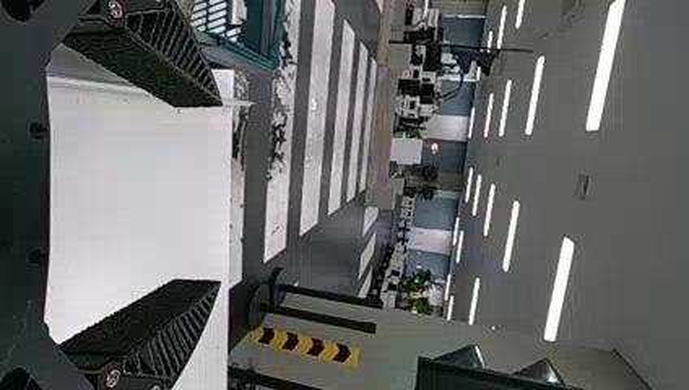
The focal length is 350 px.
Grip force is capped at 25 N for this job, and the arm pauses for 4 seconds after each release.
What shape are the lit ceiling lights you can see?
Long, thin strips

Seen from the camera, which is farther off, pixel 361,311 or pixel 259,257?
Pixel 361,311.

Between pixel 119,104 and pixel 303,239, how much farther out is the latter?
Roughly 3.05 m.

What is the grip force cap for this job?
25 N

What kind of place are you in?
I'm in a large indoor space with a striped floor and rows of ceiling lights.

Farther one, the ceiling seen at 642,212 or pixel 496,306?
Pixel 496,306.

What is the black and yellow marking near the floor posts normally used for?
It is normally used to warn people of a hazard or an edge.

Check which of pixel 530,166 and pixel 597,337 is farther from the camera.
Pixel 530,166.

